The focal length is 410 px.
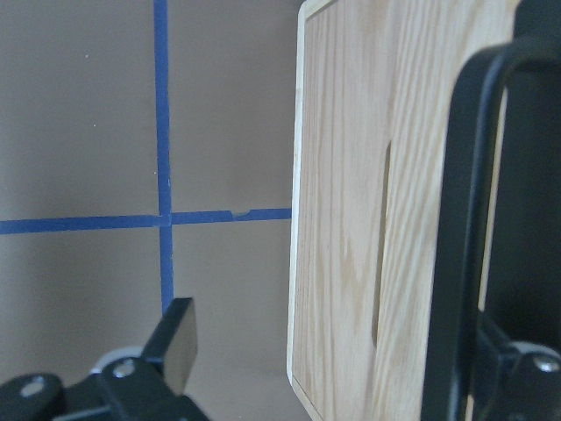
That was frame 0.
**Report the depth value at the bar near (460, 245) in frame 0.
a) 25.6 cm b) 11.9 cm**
b)

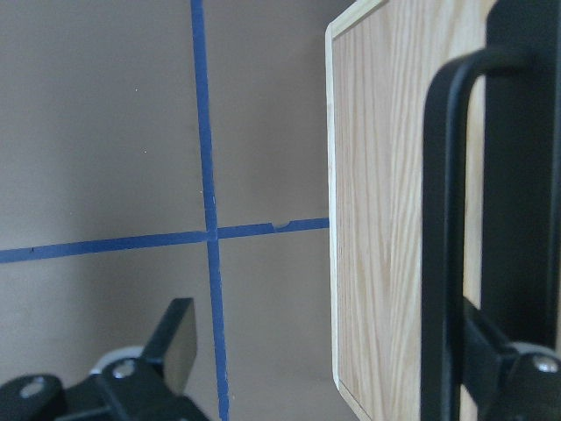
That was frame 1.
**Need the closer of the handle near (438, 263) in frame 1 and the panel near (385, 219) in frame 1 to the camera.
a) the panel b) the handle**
b)

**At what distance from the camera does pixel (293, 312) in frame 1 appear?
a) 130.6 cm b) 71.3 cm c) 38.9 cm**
c)

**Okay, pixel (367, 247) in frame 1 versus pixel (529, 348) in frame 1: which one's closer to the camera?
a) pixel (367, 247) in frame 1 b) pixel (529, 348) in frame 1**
b)

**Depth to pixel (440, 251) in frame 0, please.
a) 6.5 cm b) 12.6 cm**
b)

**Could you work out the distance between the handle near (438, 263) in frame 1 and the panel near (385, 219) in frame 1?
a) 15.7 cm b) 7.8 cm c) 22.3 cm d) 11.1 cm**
a)

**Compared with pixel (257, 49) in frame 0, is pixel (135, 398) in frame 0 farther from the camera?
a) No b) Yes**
a)

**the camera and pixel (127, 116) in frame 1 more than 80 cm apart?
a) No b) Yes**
a)

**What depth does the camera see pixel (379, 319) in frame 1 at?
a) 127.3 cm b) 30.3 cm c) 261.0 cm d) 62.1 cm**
b)

